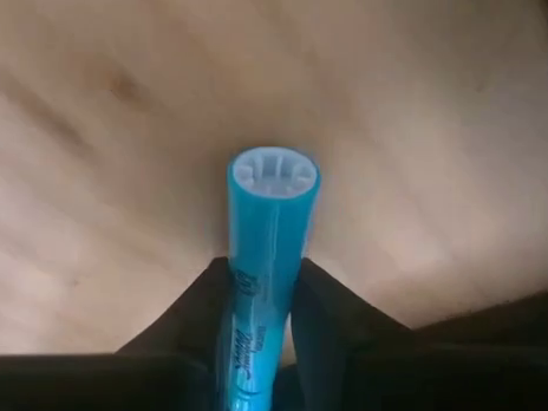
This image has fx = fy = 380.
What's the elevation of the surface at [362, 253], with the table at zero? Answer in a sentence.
It's 0.0 centimeters up.
